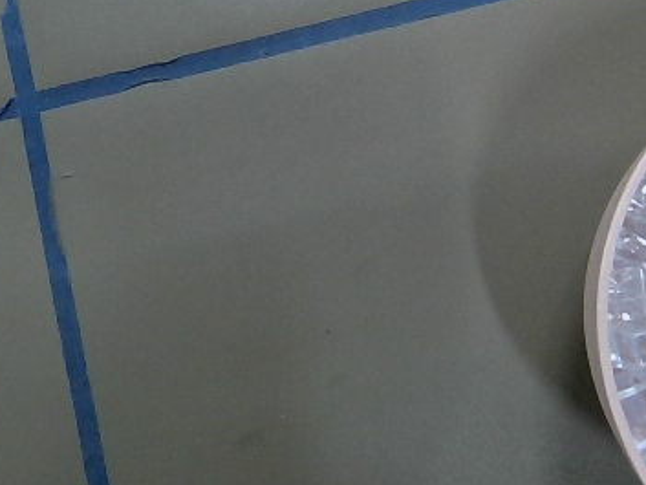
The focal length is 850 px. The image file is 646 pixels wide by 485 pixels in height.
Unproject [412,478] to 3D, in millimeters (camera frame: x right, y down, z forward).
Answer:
(38, 103, 384)

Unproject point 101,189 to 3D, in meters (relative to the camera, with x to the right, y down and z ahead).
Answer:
(-0.102, -0.024, 0.383)

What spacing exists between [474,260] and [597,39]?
114mm

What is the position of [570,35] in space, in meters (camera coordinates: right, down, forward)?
(0.111, -0.093, 0.388)

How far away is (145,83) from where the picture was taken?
38.5 centimetres

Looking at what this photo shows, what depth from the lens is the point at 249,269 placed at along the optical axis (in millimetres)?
384

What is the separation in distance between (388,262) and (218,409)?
0.10 m

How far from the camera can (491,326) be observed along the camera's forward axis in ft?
1.26

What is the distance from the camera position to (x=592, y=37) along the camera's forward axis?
0.39 meters

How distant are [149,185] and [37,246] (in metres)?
0.06

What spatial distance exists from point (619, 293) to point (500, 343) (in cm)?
6.5

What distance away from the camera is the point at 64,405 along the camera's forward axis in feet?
1.25

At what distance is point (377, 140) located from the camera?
15.19 inches

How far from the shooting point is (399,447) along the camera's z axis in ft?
1.26

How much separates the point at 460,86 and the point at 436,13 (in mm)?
35

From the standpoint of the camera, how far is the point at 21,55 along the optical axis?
38.3 cm

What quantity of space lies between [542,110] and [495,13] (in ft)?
0.16

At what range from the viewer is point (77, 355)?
38.2 cm
